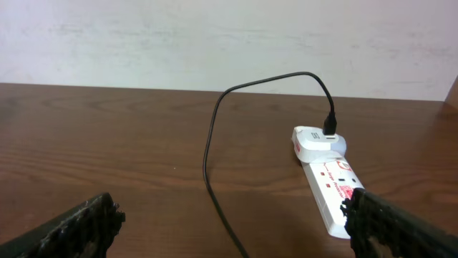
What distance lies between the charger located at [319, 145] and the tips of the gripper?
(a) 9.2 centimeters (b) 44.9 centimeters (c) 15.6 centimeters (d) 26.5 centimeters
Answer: d
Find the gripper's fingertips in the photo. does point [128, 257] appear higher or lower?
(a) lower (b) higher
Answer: a
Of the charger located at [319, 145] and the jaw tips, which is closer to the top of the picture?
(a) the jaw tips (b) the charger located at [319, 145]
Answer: b
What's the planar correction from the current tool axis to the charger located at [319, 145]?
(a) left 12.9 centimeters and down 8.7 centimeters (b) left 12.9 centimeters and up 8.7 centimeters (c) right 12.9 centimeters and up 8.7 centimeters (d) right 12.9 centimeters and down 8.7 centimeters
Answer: d
